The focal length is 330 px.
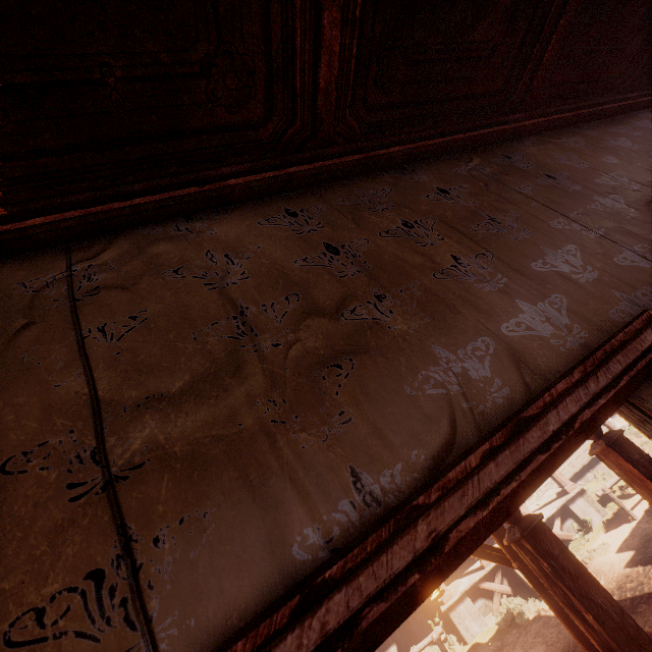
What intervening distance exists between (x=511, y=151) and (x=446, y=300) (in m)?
1.80

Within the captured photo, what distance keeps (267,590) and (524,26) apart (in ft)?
10.3

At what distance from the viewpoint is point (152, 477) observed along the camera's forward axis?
2.48 ft

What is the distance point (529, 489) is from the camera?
709 mm

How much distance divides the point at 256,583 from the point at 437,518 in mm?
381

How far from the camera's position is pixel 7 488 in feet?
2.37

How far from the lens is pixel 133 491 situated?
2.41 ft

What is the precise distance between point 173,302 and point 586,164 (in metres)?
2.78

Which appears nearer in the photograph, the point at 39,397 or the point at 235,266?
the point at 39,397

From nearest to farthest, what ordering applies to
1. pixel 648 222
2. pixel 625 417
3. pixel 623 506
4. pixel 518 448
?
pixel 518 448
pixel 625 417
pixel 648 222
pixel 623 506

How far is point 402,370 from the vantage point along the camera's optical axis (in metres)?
1.00

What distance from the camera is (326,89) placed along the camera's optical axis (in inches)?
65.2

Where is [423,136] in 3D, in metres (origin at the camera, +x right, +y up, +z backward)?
(0.64, 1.25, -2.14)

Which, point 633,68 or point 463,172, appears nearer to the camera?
point 463,172

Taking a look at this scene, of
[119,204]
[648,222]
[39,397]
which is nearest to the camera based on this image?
[39,397]

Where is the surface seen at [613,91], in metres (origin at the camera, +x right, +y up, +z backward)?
(2.82, 2.30, -3.20)

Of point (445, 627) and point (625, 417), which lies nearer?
point (625, 417)

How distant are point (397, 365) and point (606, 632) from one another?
11.5 ft

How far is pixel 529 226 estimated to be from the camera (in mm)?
1635

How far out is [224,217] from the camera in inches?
59.0

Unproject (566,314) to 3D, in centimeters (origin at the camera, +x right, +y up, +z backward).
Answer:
(91, 4, -122)

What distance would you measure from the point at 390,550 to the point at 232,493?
0.36 meters

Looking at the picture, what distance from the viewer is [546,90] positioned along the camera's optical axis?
2621 mm
